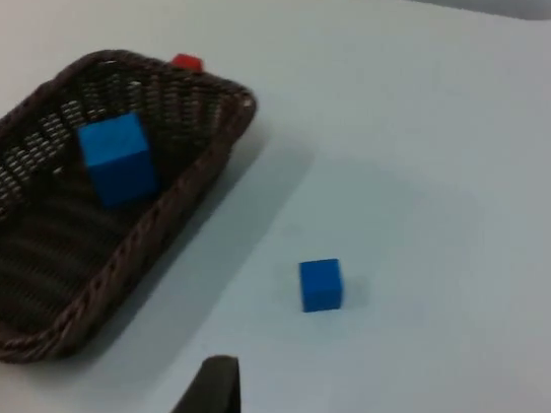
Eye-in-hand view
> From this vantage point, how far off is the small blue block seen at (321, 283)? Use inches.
17.3 inches
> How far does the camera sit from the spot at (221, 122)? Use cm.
55.8 centimetres
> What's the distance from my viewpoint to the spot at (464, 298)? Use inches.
17.8 inches
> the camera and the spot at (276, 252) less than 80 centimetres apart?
Yes
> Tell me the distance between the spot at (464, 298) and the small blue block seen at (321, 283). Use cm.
10.7 centimetres
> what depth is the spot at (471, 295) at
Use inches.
17.9 inches
